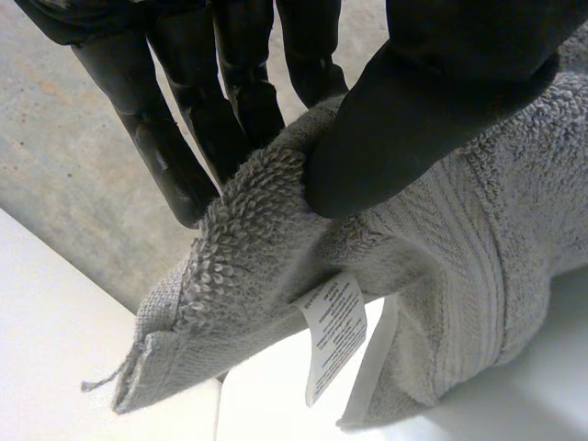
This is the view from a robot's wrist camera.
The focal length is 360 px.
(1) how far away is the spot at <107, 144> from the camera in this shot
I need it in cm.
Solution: 65.1 cm
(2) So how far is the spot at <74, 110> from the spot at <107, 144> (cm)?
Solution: 8.0 cm
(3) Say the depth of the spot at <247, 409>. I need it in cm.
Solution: 54.6 cm
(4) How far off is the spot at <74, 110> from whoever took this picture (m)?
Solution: 0.638 m
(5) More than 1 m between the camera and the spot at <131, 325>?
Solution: No
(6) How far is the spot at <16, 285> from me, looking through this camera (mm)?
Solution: 524 mm
